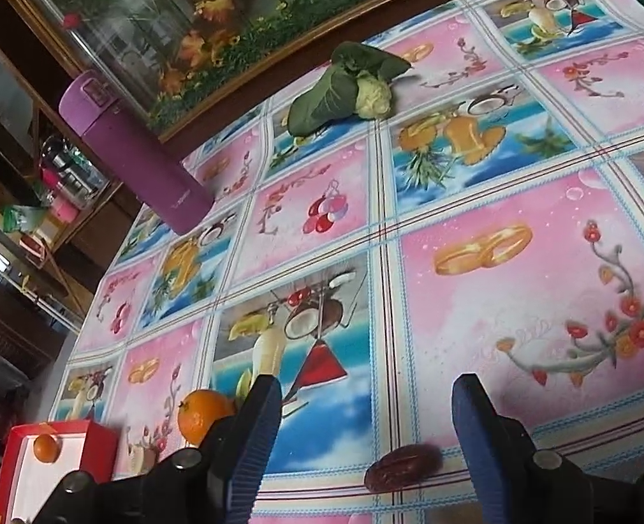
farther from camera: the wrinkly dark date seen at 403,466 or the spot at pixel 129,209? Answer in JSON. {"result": "spot at pixel 129,209"}
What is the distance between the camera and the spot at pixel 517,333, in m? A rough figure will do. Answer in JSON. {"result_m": 0.15}
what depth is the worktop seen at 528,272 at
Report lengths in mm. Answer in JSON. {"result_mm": 168}
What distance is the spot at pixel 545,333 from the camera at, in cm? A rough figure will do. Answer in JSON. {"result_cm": 14}
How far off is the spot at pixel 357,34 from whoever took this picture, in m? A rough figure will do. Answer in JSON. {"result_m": 1.05}
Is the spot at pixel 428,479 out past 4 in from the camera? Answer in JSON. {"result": true}
